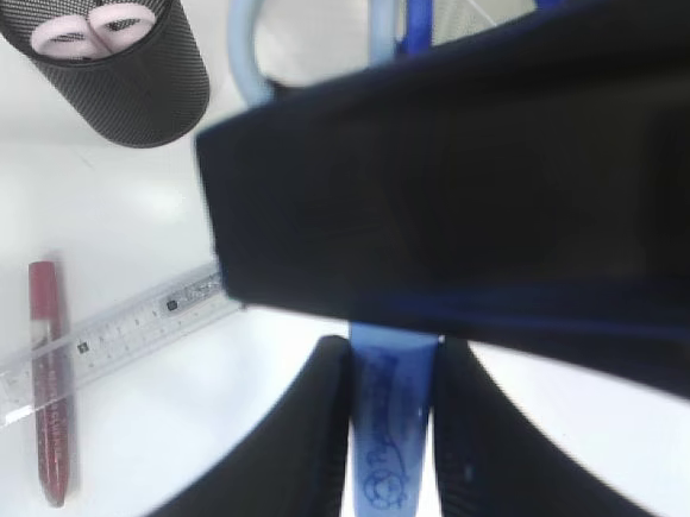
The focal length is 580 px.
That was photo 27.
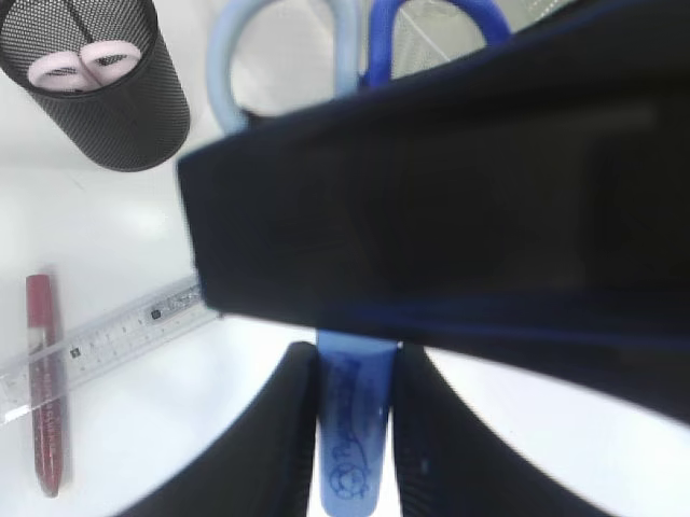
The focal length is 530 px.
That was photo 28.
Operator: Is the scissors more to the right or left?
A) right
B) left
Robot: B)
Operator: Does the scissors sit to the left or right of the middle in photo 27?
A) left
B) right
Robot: A)
